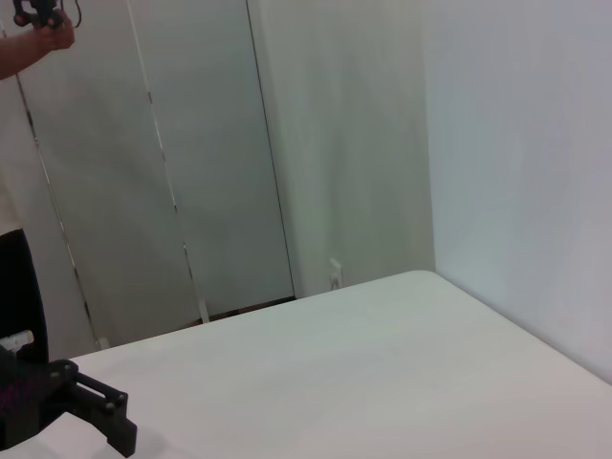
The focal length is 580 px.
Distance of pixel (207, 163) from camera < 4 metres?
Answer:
yes
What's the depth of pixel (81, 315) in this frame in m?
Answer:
1.97 metres
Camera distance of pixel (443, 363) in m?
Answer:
0.61 metres
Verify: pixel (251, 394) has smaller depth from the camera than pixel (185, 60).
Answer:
yes
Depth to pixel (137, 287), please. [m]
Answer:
1.99 metres
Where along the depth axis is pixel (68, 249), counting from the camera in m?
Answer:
1.90 metres
